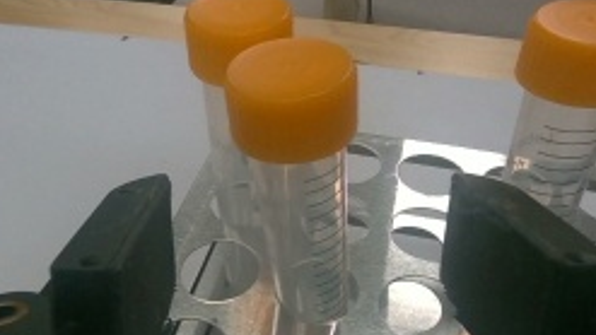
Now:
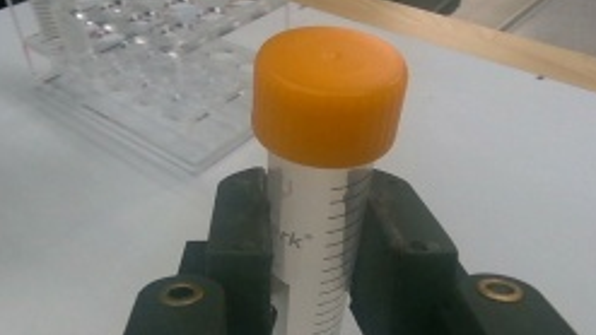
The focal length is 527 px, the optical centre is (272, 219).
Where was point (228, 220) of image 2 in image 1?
on the gripper
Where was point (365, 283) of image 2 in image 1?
on the gripper
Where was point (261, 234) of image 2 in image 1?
on the gripper
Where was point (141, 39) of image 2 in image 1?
out of view
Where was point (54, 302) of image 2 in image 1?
out of view
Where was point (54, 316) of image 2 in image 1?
out of view
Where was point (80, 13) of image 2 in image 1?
out of view
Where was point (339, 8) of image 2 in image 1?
out of view
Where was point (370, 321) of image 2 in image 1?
on the gripper
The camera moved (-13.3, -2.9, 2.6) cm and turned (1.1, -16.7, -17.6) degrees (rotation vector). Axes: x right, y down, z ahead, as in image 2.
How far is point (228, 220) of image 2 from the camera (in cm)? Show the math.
In image 1: it moves with the camera, so can't triangulate
Depth by eye: about 8.5 cm
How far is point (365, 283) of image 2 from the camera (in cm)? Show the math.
In image 1: it moves with the camera, so can't triangulate
Depth by eye: about 9.0 cm
